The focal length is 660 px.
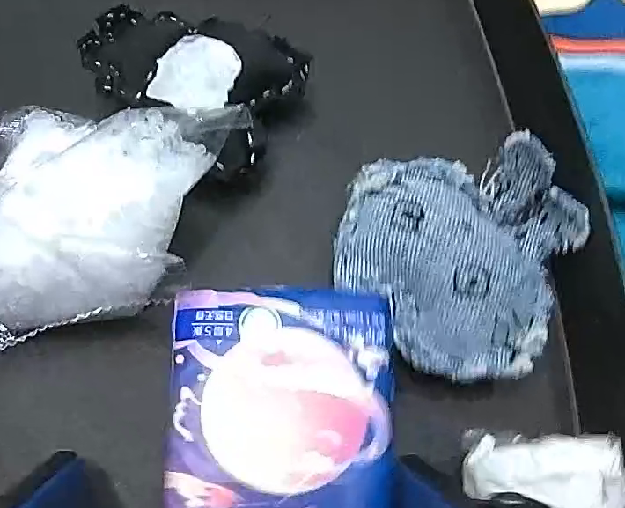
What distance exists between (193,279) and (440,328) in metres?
0.064

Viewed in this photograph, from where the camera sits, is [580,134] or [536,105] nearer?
[580,134]

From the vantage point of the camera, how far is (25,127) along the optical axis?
0.539 feet

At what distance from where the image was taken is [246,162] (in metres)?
0.172

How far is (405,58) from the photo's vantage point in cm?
20.3

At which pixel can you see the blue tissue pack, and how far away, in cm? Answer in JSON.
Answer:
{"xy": [279, 446], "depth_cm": 11.7}

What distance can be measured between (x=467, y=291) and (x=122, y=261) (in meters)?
0.080

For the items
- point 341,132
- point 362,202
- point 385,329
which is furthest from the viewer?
point 341,132

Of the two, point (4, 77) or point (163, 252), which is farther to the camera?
point (4, 77)

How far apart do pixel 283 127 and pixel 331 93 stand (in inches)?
0.76

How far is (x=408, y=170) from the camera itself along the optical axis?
6.75 inches

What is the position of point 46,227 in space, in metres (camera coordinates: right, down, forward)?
(-0.062, -0.007, 0.144)

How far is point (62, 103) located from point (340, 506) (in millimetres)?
147

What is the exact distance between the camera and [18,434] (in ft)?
0.480

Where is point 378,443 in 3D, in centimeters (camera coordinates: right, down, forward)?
(1.3, 3.7, 12.4)

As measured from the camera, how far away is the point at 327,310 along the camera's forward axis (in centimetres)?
14.1

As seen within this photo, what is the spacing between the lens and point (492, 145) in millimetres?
191

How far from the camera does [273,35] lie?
0.205 meters
